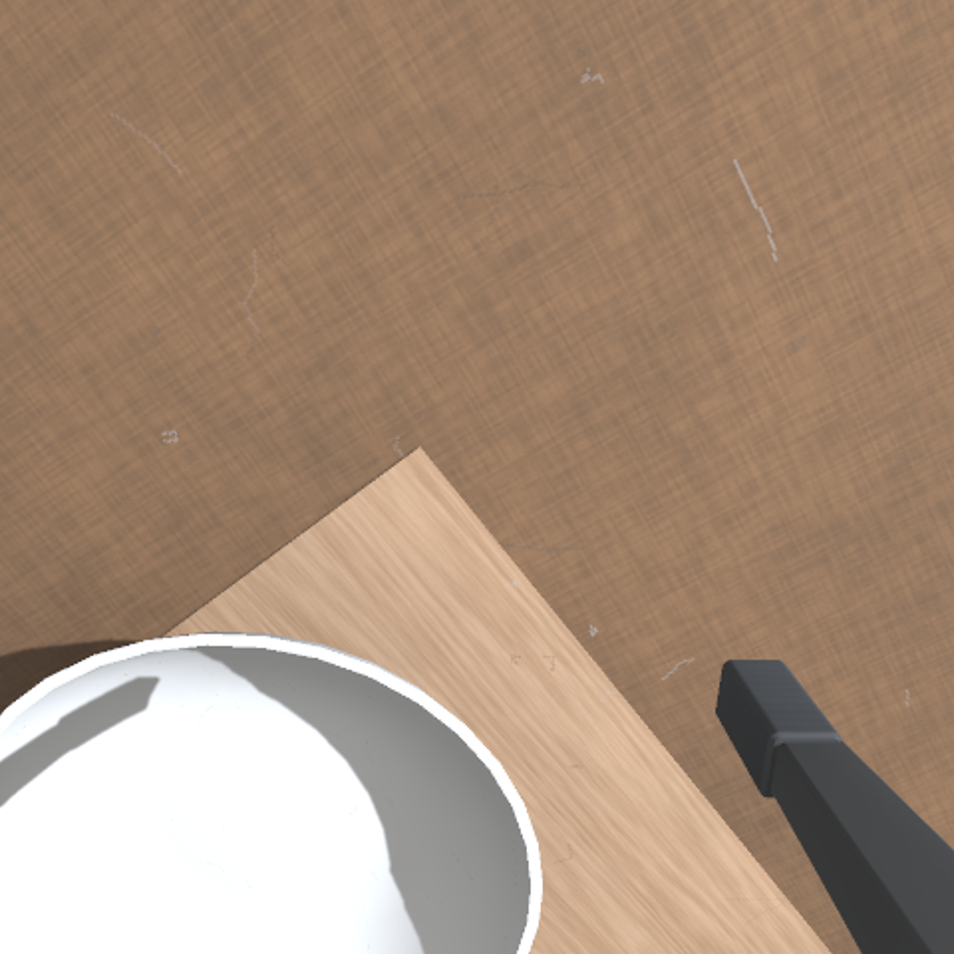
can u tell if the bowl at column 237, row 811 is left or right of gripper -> left
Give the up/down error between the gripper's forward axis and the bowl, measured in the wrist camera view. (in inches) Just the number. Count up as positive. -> -4
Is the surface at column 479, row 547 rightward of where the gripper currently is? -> Yep.
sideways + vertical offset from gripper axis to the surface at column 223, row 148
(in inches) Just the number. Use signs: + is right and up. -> [-1, 3]
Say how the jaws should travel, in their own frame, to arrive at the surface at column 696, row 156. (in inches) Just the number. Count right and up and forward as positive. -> [3, 3, 4]
